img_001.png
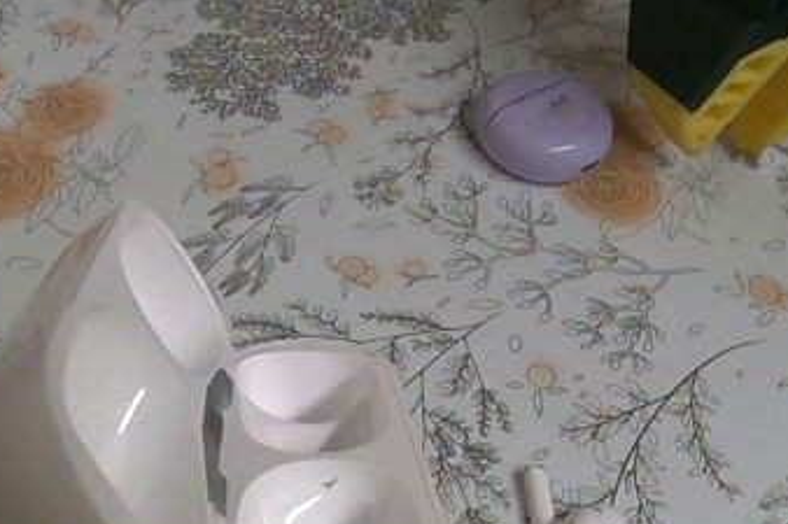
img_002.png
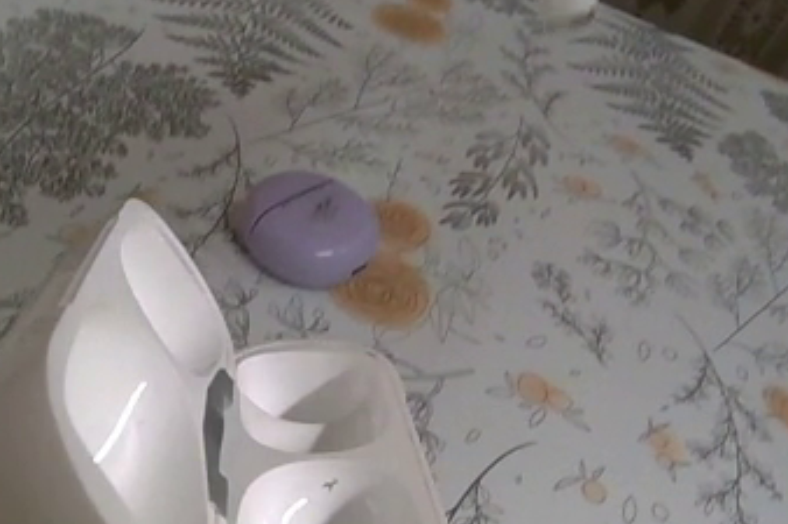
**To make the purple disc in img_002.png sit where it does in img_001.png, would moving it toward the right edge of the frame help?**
yes

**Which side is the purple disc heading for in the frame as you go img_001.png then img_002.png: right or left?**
left

